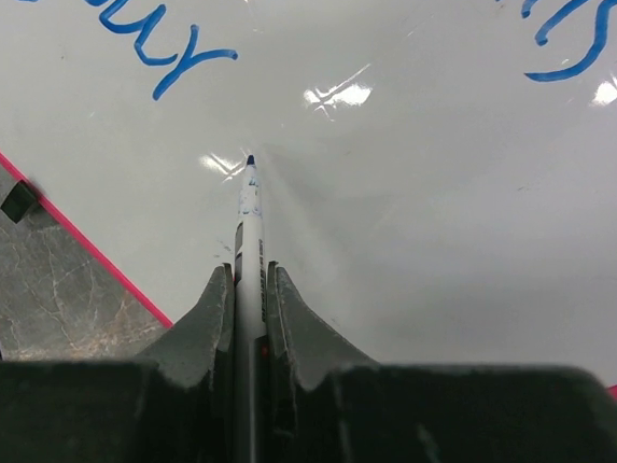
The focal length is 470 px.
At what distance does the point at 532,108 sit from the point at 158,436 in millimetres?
161

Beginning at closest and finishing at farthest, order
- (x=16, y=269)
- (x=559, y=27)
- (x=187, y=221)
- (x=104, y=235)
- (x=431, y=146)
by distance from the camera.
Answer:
(x=559, y=27)
(x=431, y=146)
(x=187, y=221)
(x=104, y=235)
(x=16, y=269)

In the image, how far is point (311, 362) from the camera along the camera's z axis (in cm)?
7.5

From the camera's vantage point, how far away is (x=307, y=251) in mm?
209

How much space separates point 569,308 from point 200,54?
6.81 inches

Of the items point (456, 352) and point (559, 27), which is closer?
point (559, 27)

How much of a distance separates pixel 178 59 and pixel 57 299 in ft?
0.567

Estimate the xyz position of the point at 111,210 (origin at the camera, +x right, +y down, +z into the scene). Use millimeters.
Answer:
(-102, -11, 232)

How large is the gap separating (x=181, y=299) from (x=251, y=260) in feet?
0.408

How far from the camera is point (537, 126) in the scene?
0.161m

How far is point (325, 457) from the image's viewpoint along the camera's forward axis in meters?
0.030

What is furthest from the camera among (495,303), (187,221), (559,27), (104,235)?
(104,235)

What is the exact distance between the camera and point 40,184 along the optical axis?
23.8 cm

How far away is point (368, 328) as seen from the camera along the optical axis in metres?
0.220

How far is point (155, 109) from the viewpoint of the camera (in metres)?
0.198

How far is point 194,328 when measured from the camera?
3.49 inches

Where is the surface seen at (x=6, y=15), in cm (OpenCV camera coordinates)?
(-13.8, -9.9, 19.7)

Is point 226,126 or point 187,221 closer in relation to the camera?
point 226,126

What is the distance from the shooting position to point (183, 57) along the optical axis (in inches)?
7.21

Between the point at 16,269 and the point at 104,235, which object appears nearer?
the point at 104,235

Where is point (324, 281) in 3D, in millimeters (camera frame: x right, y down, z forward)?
(7, 23, 214)

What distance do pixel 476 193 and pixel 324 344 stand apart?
4.52 inches

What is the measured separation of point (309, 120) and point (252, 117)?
0.95 inches
